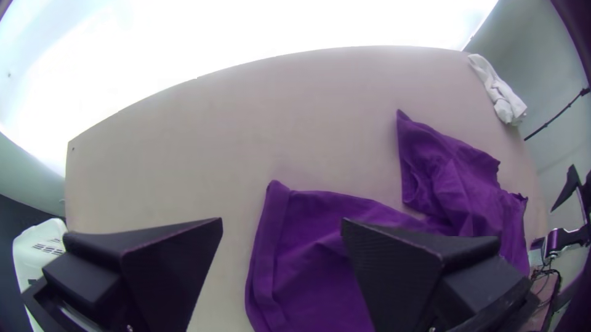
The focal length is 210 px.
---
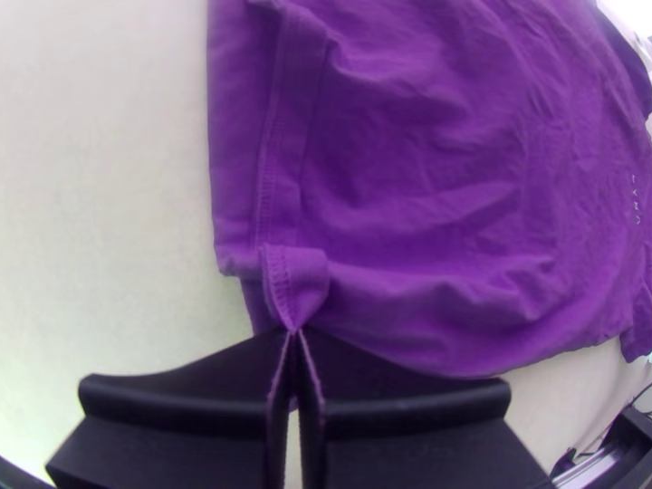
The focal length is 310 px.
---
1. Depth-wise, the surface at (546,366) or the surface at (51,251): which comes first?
The surface at (51,251)
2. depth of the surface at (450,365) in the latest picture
16.1 cm
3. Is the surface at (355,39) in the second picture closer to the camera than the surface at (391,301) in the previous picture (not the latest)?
No
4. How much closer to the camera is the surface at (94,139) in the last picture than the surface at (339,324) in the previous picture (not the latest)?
6.8 cm
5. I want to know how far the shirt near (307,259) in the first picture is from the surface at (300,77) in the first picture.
26.1 cm
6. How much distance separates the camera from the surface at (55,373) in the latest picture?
12.0 cm
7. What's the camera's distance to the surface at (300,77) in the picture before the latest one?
31.0 cm
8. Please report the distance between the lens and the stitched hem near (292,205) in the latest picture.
14.2 cm
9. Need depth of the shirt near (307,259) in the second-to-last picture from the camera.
21.7 cm
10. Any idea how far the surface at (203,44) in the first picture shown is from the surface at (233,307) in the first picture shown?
44.3 cm
